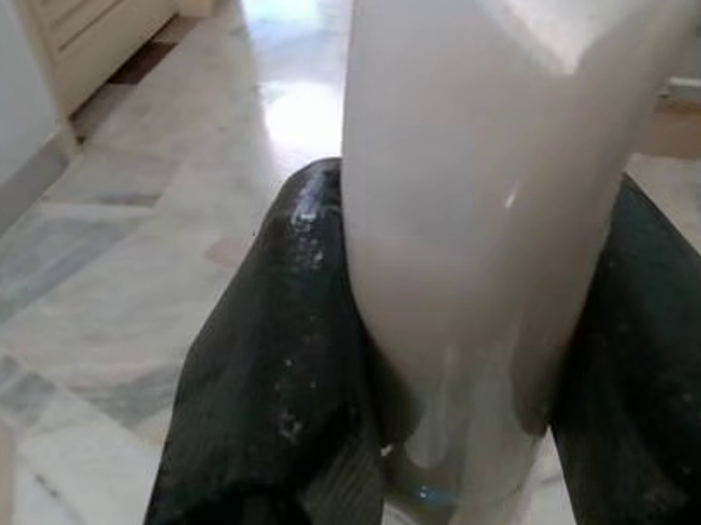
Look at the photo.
The z-distance from the camera to point x=14, y=415 is 1.058 meters.
The depth at point x=438, y=374 is 0.062 meters.
The distance between the lens and point x=47, y=384 is 1.090 meters.
The depth of point x=128, y=396 is 1.059 meters.
The depth of point x=21, y=345 is 1.152 meters.
The distance between the lens and point x=31, y=524 is 0.944 meters.
From the look of it, point x=50, y=475 is 0.984 meters from the camera.
